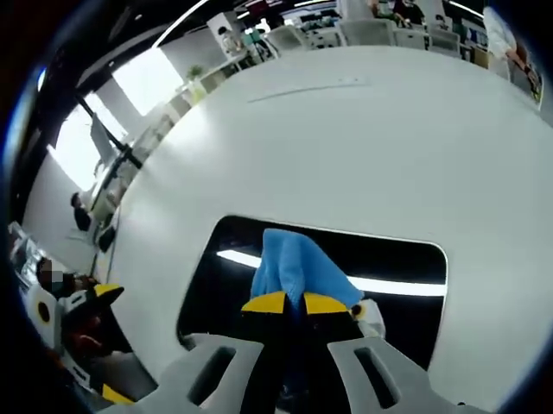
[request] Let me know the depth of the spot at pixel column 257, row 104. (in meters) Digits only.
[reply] 0.362
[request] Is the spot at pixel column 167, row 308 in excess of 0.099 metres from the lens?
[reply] yes
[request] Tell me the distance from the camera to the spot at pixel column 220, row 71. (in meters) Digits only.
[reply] 2.850
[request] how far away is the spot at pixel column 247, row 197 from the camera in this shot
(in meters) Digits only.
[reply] 0.211
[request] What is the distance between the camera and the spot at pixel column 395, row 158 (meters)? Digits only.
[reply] 0.169
